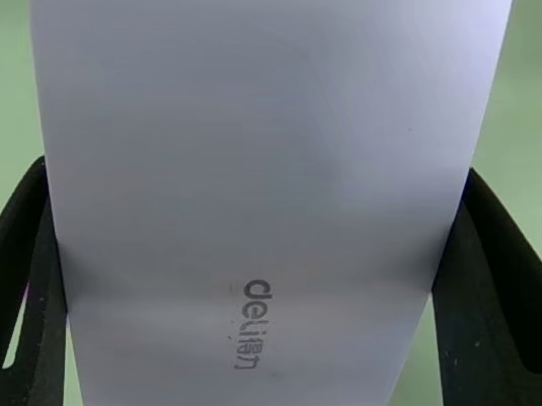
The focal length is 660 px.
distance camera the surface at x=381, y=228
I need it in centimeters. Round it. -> 12
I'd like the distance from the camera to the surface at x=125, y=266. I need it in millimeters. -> 117
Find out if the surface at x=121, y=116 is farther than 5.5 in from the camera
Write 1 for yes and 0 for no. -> 0
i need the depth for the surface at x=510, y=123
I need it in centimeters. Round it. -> 28
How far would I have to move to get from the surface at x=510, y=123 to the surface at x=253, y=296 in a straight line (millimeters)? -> 194
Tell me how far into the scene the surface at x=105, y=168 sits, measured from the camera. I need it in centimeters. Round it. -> 11
